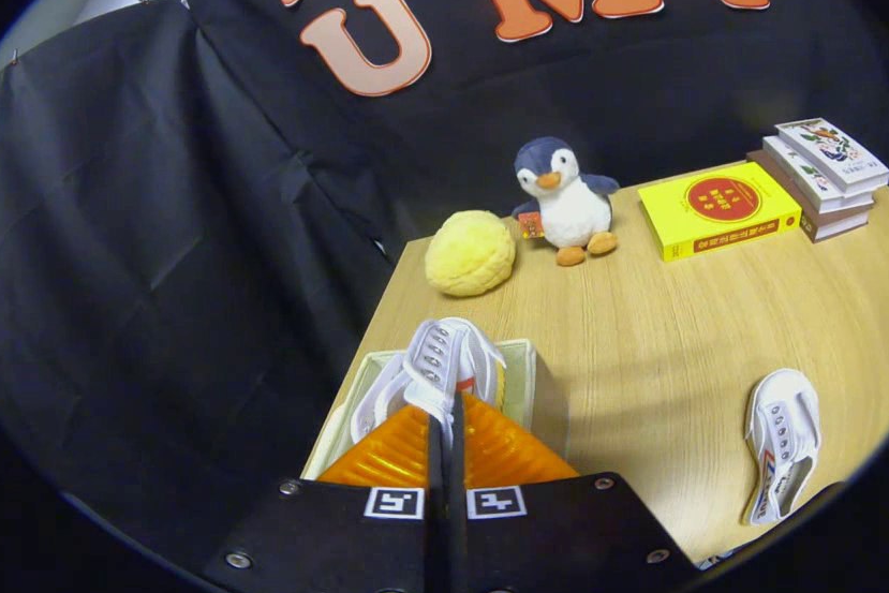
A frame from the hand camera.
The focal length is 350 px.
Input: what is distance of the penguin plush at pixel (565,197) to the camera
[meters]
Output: around 0.513 m
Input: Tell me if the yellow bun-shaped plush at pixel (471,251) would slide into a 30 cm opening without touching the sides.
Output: yep
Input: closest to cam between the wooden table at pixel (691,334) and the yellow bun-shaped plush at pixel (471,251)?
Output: the wooden table
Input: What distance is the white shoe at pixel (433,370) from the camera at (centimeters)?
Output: around 14.8 cm
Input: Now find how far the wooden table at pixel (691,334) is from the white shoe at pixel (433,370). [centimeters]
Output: around 36.4 cm
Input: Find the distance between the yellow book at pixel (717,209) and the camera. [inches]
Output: around 16.4 in
